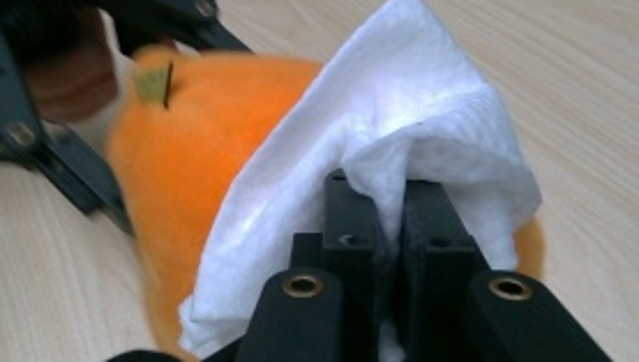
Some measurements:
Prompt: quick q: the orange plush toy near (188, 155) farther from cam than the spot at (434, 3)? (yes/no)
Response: no

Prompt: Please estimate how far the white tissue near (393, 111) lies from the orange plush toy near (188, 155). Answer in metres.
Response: about 0.047 metres

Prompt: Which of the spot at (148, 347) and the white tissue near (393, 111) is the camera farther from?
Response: the spot at (148, 347)

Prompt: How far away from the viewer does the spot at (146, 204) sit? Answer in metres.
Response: about 0.129 metres

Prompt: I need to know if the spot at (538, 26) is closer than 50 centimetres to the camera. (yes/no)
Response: yes

